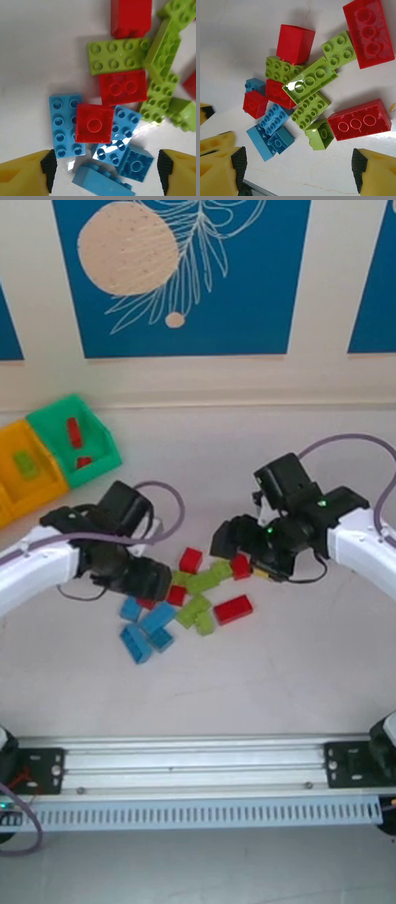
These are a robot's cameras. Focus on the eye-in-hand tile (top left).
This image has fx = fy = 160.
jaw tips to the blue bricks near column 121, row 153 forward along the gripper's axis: 0.061 meters.
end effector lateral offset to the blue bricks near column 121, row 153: 0.018 meters right.
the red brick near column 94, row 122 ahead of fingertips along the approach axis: 0.048 meters.
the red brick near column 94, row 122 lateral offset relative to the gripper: 0.010 meters left.
